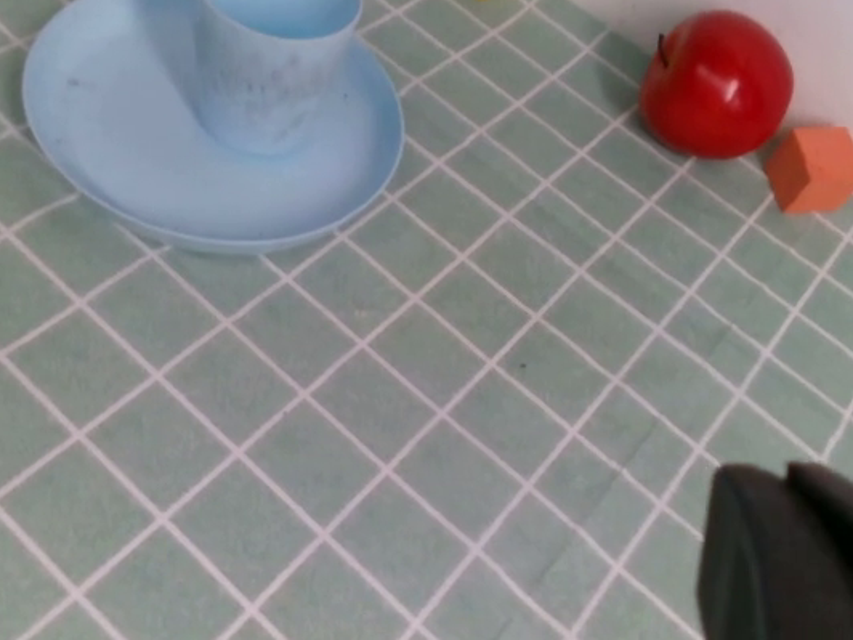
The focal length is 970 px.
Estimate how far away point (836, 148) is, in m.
0.56
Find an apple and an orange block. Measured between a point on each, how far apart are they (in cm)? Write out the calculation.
Apple: pixel (715, 93), depth ≈ 53.2 cm
Orange block: pixel (816, 170), depth ≈ 55.1 cm
Offset in the image plane ≈ 7.5 cm
Depth offset = 55.1 - 53.2 = 1.9 cm
Total distance = √(offset in the image plane² + depth offset²) = √(7.5² + 1.9²) = 7.7 cm
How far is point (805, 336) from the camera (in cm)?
52.0
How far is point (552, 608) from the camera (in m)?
0.39
